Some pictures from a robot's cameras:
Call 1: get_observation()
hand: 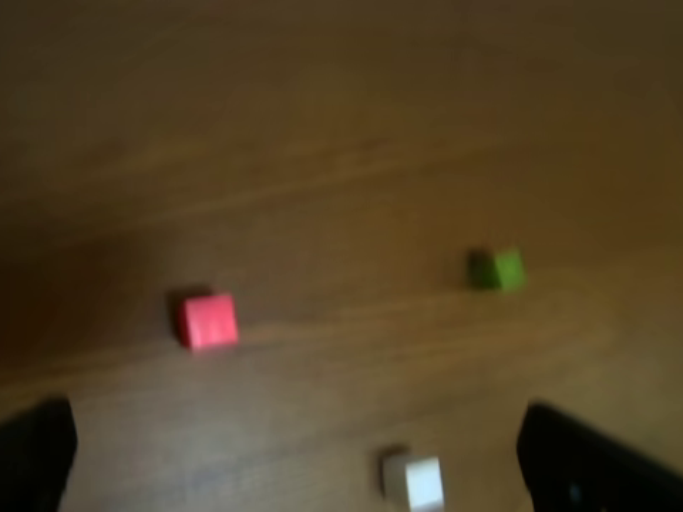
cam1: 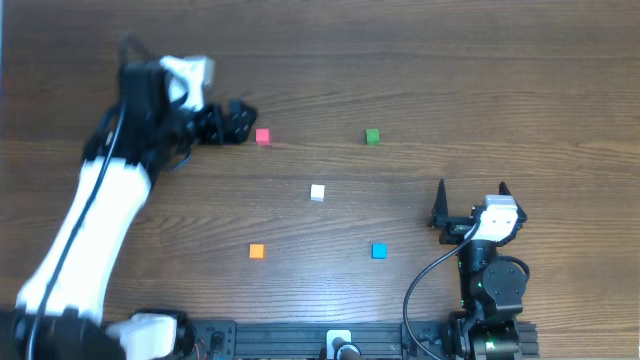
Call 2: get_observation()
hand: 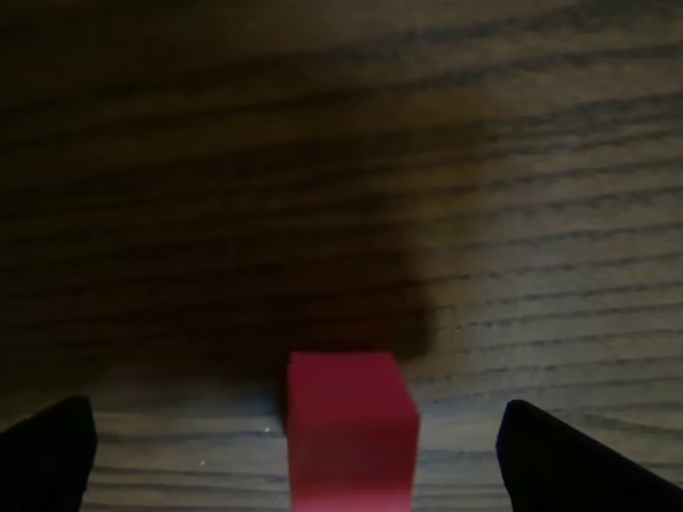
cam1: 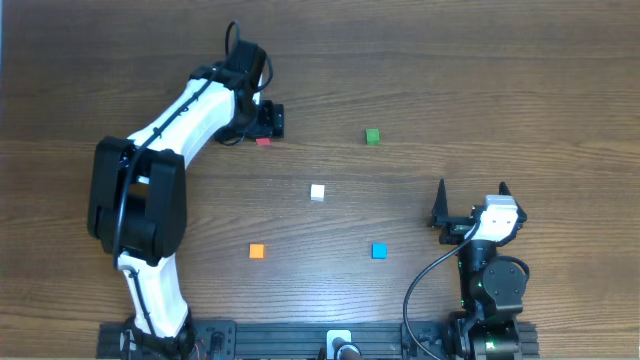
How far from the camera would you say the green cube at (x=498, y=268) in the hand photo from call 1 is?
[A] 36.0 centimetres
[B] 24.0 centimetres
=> A
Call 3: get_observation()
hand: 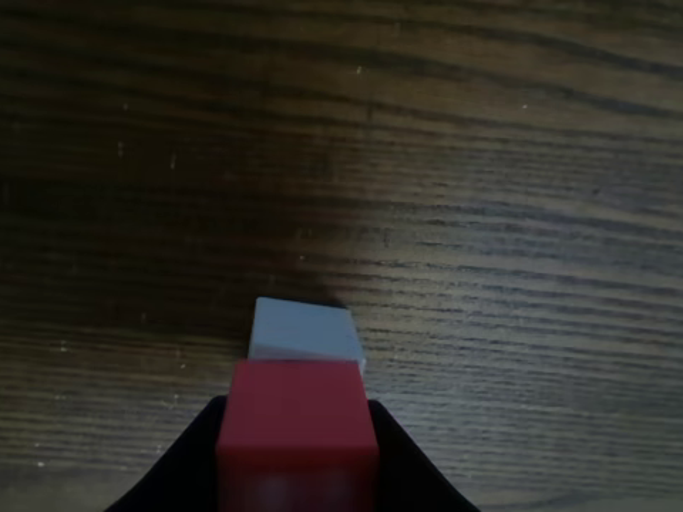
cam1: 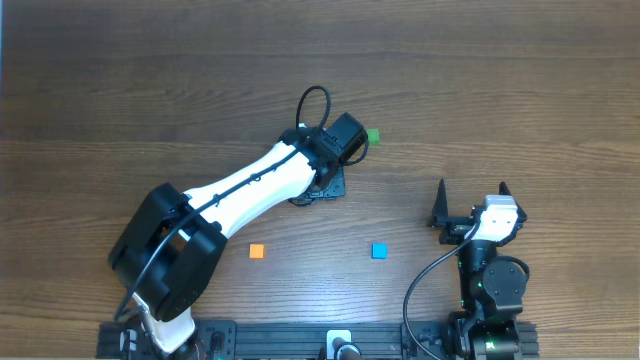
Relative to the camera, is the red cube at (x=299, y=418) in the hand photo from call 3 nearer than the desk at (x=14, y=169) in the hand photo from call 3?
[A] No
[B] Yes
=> B
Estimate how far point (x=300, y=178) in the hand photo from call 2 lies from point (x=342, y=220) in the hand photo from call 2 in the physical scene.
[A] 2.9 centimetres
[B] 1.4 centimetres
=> B
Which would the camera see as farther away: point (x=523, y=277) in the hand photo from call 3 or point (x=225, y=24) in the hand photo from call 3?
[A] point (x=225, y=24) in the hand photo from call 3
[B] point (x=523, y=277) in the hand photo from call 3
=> B
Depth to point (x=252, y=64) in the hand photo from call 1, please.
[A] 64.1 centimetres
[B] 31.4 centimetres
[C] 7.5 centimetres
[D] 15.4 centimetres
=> B
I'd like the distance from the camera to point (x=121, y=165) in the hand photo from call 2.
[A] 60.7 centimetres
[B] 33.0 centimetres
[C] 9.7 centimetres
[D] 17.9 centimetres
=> C
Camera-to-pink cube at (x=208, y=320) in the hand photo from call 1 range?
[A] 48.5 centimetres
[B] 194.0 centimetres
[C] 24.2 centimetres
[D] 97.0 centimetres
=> C
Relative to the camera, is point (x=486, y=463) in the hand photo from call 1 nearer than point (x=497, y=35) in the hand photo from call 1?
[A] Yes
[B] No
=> A
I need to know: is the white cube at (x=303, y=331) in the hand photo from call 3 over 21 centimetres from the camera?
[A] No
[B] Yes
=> A
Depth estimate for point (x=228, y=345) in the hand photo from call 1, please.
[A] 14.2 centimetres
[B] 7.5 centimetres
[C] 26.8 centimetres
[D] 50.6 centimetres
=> C
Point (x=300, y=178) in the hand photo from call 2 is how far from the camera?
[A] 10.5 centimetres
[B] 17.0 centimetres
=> A
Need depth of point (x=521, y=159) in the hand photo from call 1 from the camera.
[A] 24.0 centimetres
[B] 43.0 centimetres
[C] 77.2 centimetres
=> B
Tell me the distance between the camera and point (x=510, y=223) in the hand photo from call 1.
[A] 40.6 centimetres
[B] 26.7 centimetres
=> A
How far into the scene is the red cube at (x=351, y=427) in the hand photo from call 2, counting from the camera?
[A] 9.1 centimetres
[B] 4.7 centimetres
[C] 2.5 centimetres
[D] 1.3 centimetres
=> A
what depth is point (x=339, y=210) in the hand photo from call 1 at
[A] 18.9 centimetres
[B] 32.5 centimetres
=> B
